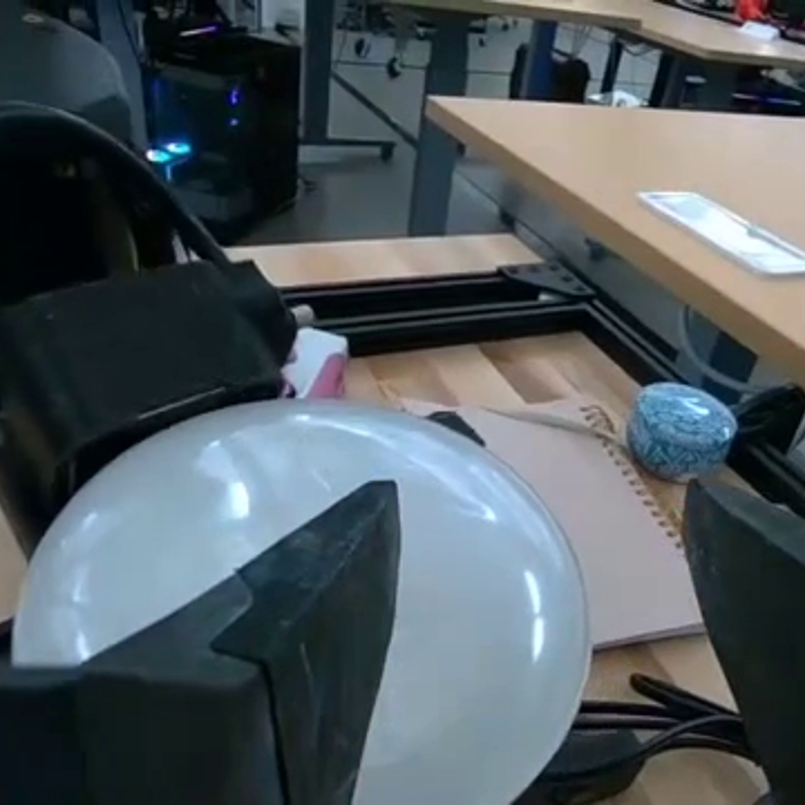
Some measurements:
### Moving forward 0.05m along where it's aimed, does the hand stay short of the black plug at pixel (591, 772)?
yes

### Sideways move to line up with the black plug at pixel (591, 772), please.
From here, 0.032m right.

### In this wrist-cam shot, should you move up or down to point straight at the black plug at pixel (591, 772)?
Down in the wrist-cam view.

